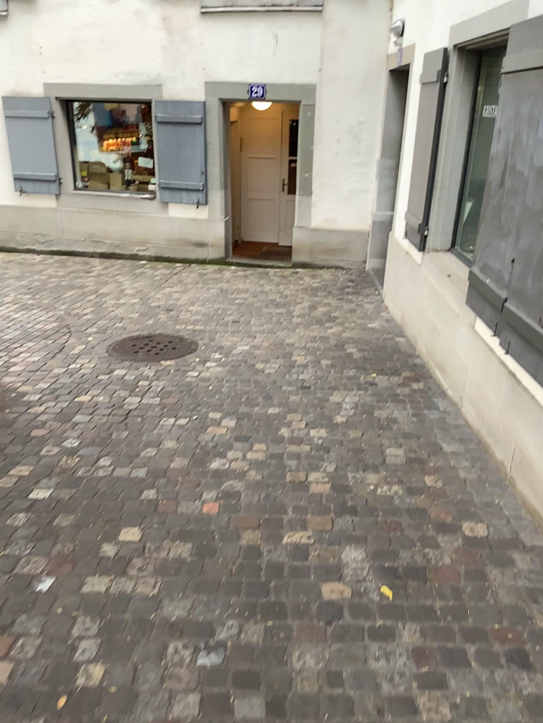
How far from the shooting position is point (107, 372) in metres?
4.30

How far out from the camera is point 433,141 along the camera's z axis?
4.70m

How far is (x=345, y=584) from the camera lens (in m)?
2.19

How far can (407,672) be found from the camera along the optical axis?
182cm

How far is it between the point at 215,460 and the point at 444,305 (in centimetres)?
192

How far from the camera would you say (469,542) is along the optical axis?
7.91ft

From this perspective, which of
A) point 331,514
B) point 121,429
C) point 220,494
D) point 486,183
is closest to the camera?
point 331,514

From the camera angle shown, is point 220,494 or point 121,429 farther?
point 121,429

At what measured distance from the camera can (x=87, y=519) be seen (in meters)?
2.60

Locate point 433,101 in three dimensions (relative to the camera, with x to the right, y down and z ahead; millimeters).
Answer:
(1264, -1964, 4684)

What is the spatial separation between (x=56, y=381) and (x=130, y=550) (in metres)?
2.09

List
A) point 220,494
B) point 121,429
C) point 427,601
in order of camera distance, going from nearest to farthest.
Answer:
point 427,601 → point 220,494 → point 121,429

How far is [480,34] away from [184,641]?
3523 millimetres

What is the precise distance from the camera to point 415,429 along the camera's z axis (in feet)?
11.2

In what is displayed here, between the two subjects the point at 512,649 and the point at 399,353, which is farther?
the point at 399,353

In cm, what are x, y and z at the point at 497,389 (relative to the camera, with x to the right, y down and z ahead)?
(115, 18, 305)

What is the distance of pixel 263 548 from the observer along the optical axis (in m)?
2.41

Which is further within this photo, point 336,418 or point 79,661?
point 336,418

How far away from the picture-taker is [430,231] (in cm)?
473

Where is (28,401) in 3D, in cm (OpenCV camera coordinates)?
(-156, 31, 387)

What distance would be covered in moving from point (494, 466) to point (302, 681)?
165cm

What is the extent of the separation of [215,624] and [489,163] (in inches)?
98.7

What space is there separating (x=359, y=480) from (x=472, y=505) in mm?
523
